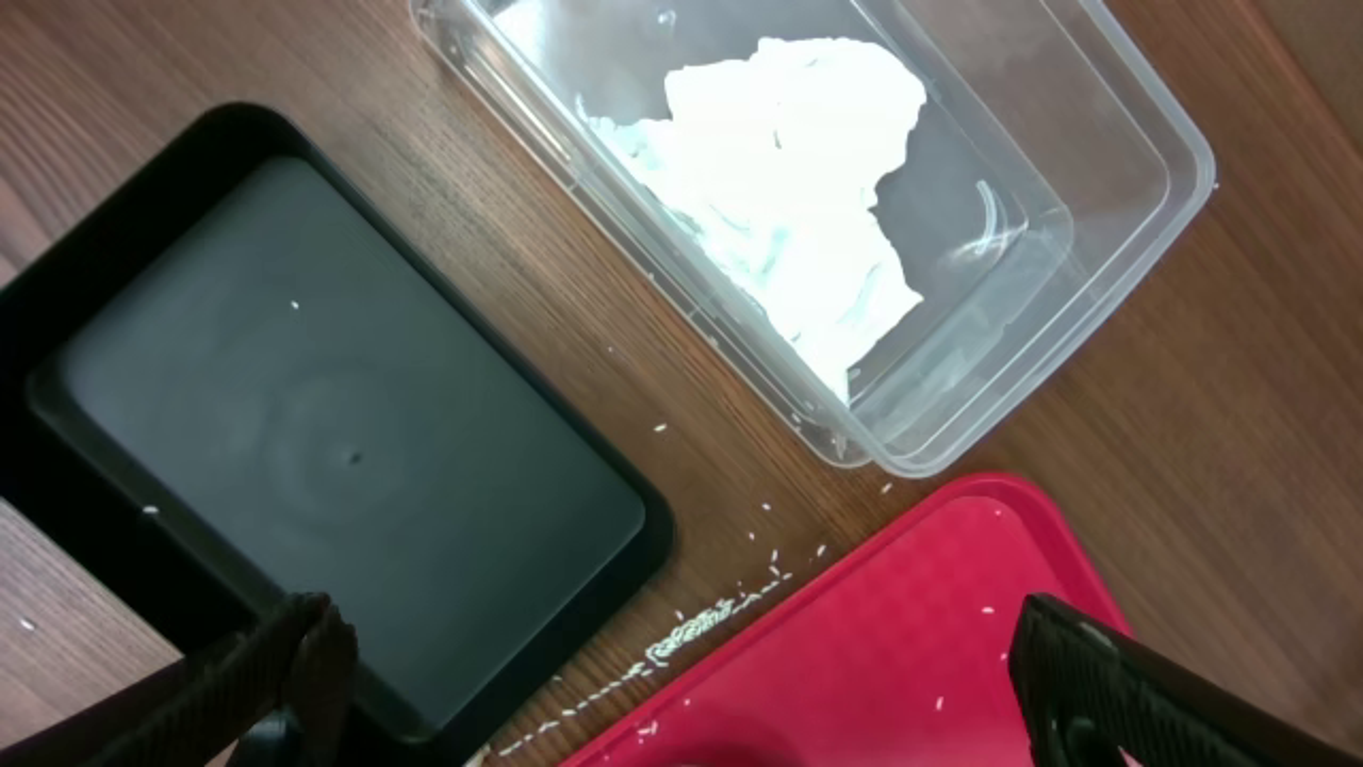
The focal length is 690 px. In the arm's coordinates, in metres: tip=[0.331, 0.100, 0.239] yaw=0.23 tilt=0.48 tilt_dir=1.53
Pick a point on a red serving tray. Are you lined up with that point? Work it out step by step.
Red serving tray: pixel (859, 682)
Spot straight below the gripper: (611, 454)
Error right in the picture ≈ 0.131 m
Error up in the picture ≈ -0.121 m
Picture right, in the arm's axes = (cos(yaw), sin(yaw)) = (cos(0.23), sin(0.23)) = (0.974, 0.228)
Picture up, in the arm's axes = (-sin(yaw), cos(yaw)) = (-0.228, 0.974)
Move = error right × picture right + error up × picture up = 0.131 × (0.974, 0.228) + (-0.121) × (-0.228, 0.974) = (0.155, -0.088) m
Target = tip + move = (0.331, 0.100) + (0.155, -0.088) = (0.486, 0.012) m
Length of the move = √(0.155² + (-0.088)²) = 0.178 m
Lined up (within 0.02 m)? 0.178 ≥ 0.02, so no
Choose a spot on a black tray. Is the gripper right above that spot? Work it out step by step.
Black tray: pixel (286, 433)
Spot straight below the gripper: (611, 454)
Error right in the picture ≈ -0.151 m
Error up in the picture ≈ 0.010 m
Picture right, in the arm's axes = (cos(yaw), sin(yaw)) = (cos(0.23), sin(0.23)) = (0.974, 0.228)
Picture up, in the arm's axes = (-sin(yaw), cos(yaw)) = (-0.228, 0.974)
Move = error right × picture right + error up × picture up = -0.151 × (0.974, 0.228) + 0.010 × (-0.228, 0.974) = (-0.149, -0.025) m
Target = tip + move = (0.331, 0.100) + (-0.149, -0.025) = (0.182, 0.075) m
Length of the move = √((-0.149)² + (-0.025)²) = 0.151 m
Lined up (within 0.02 m)? 0.151 ≥ 0.02, so no
